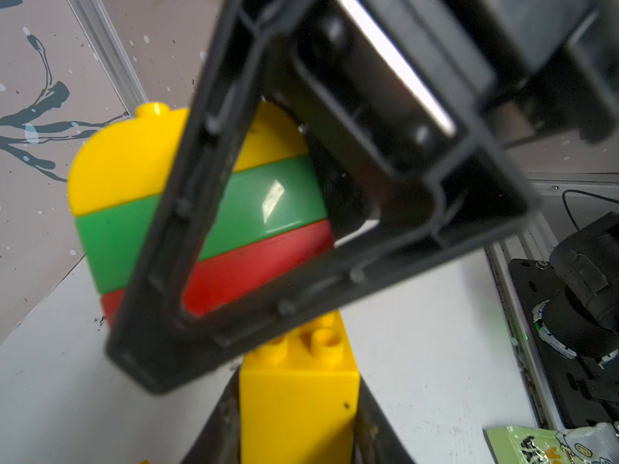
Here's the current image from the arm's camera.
Find the distance between the point at (71, 433) and the camera. I need it in centimeters. Just the number.
29.4
closer one? the point at (58, 255) / the point at (100, 188)
point at (100, 188)
What is the depth value of the point at (378, 409)? I need it in centimeters. Just the number.
7.4
Measure how far the point at (378, 409) and the point at (100, 188) are from each other. I need it in centimeters. Just the number.
9.1
Guess how far the point at (516, 424) is from the lens. I need it in centimeters. Just the number.
27.9
How much distance separates the camera from the point at (512, 384)? I need it in centimeters. Just the number.
30.2
